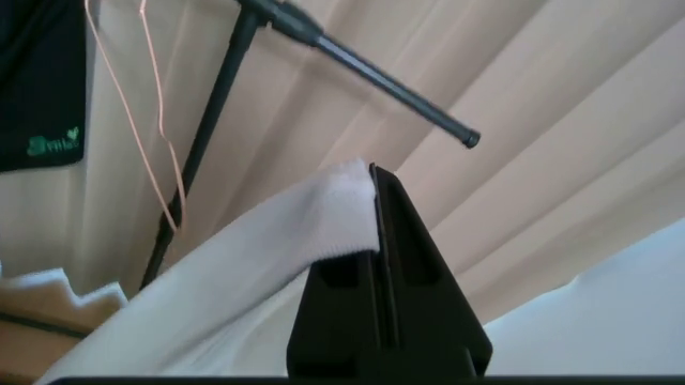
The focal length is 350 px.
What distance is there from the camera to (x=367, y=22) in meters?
0.546

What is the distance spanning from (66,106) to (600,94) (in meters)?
0.929

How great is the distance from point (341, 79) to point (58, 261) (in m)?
1.042

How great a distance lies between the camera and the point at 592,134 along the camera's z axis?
2.138 ft

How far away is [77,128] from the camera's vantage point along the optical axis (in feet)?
2.199

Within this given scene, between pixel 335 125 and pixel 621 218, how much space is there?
2.283 feet

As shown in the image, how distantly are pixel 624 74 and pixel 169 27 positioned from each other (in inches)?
30.11

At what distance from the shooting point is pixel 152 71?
0.656 m

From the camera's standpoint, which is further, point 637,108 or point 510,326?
point 510,326

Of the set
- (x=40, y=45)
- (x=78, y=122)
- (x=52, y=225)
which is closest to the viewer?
(x=40, y=45)

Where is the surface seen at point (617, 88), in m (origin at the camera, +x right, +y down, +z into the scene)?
(0.469, -0.177, 0.585)

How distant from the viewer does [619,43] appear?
1.761 ft

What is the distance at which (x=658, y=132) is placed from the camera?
2.090ft

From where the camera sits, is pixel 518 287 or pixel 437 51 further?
pixel 518 287

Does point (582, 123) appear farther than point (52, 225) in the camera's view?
No

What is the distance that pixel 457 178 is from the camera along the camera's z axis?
0.759 m

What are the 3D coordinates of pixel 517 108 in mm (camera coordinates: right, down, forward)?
(319, -151, 625)

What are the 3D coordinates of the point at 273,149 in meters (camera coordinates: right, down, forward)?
(-0.143, -0.093, 0.752)

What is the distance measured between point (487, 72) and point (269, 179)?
50.1cm

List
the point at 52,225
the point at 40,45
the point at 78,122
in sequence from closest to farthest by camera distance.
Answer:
the point at 40,45, the point at 78,122, the point at 52,225

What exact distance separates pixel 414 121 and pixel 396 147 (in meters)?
0.068

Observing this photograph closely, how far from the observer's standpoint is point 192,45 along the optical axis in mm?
612

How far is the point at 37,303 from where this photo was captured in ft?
3.444
